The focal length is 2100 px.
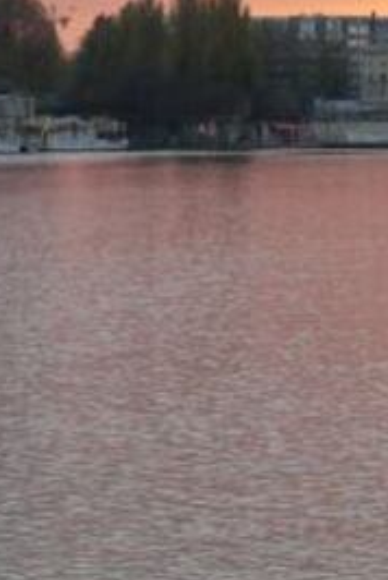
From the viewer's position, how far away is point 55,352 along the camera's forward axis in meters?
14.9

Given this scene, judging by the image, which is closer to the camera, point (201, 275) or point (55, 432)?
point (55, 432)

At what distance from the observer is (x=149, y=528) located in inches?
324

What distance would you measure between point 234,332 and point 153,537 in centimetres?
825

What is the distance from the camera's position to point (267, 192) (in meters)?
56.5

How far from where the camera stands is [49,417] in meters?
11.4

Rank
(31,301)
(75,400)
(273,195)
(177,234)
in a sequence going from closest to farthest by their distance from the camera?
1. (75,400)
2. (31,301)
3. (177,234)
4. (273,195)

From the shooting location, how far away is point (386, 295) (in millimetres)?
20109

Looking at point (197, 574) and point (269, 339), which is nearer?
point (197, 574)

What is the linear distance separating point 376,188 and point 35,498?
175ft

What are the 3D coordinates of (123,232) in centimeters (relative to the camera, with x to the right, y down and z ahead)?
(-111, -91, 3327)

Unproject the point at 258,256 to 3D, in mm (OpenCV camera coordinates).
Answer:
(819, -429, 26824)

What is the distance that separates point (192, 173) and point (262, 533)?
2802 inches

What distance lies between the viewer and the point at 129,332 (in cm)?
1625

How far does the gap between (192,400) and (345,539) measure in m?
4.17

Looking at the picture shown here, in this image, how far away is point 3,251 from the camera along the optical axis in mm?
28216

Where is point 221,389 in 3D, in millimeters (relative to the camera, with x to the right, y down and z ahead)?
(163, 593, 12582)

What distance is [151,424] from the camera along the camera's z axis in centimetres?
1107

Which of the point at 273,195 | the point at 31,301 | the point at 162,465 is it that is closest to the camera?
the point at 162,465

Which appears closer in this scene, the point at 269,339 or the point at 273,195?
the point at 269,339

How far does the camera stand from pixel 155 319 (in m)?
17.4

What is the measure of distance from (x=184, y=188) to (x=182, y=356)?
145ft

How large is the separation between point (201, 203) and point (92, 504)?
1489 inches
